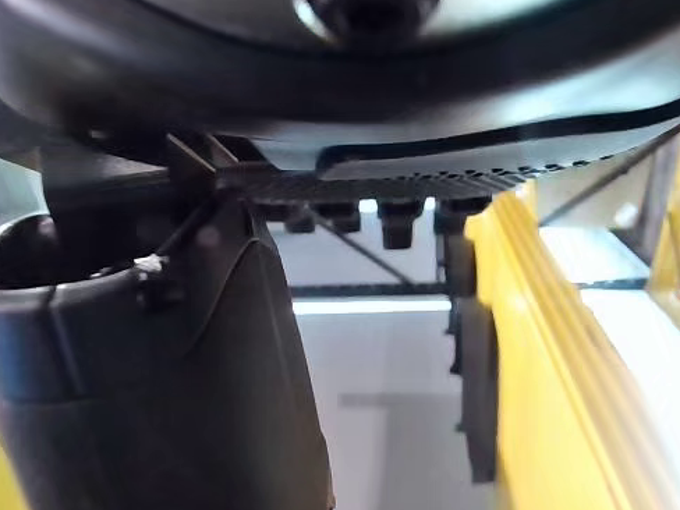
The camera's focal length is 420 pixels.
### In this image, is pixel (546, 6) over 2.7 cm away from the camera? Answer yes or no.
yes

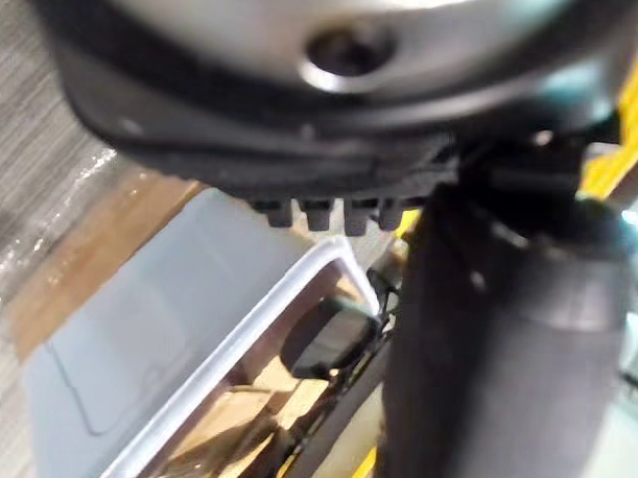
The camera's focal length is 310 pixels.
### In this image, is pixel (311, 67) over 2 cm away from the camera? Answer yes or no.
yes

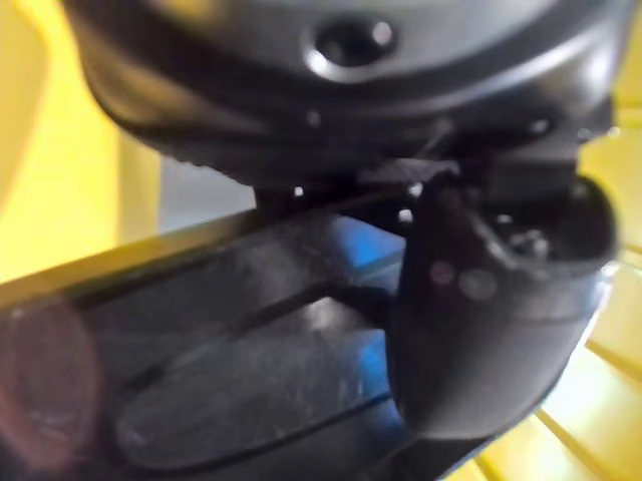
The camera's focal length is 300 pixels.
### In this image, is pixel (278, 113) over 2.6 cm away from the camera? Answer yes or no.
yes

